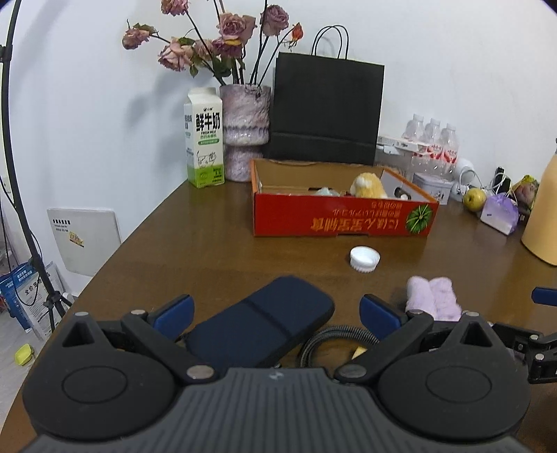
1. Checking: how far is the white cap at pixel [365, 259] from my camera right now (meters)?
0.331
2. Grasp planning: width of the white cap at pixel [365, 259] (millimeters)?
41
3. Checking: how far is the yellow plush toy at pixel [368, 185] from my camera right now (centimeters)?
43.4
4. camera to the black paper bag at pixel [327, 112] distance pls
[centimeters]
54.7
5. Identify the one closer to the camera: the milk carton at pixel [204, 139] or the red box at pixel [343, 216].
red box
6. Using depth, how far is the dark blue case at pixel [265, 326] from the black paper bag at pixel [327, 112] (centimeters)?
50.8
